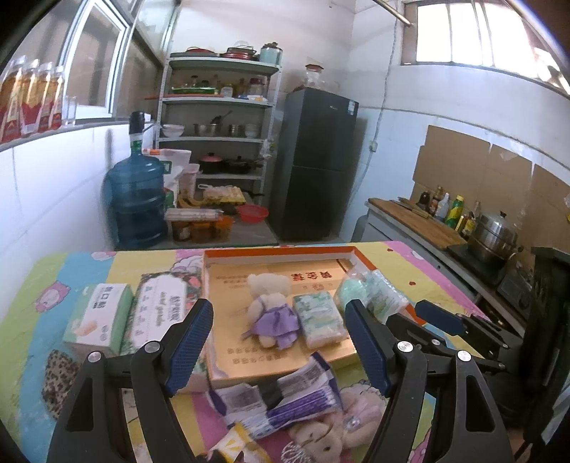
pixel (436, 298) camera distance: 14.4 in
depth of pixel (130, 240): 32.9 in
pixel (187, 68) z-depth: 56.0 in
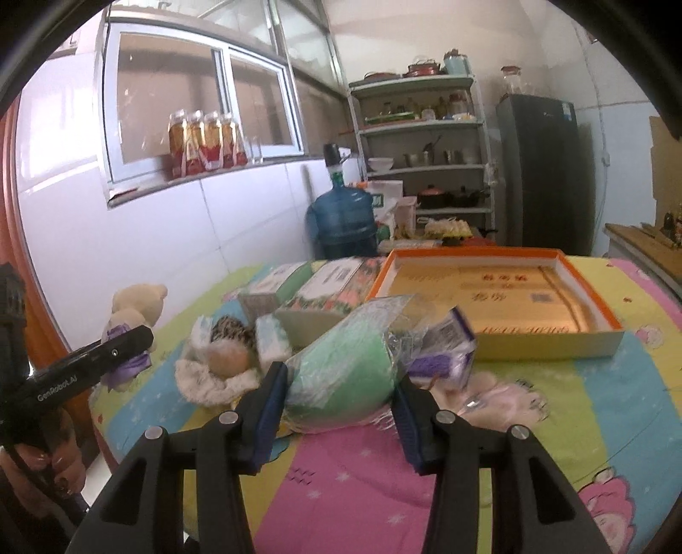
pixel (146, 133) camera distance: 17.2 in
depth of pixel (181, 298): 19.9 in
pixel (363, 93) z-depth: 64.7 in
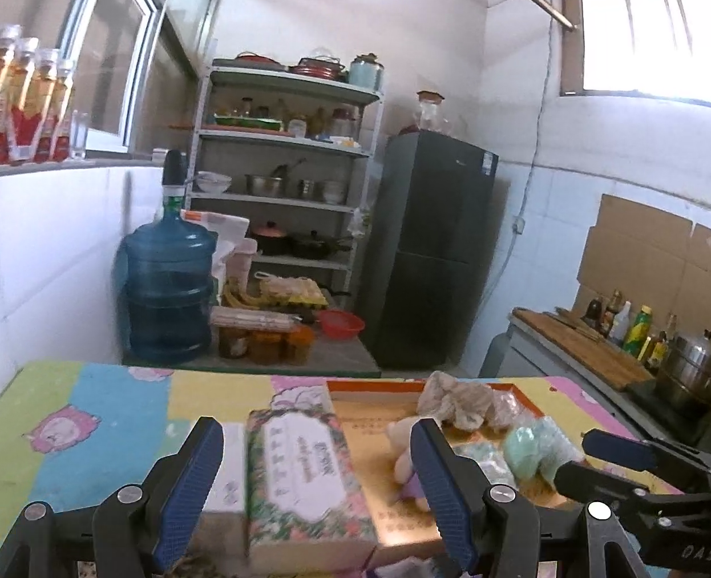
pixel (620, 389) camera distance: 31.9 in
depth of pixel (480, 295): 91.3 in
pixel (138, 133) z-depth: 37.5 in
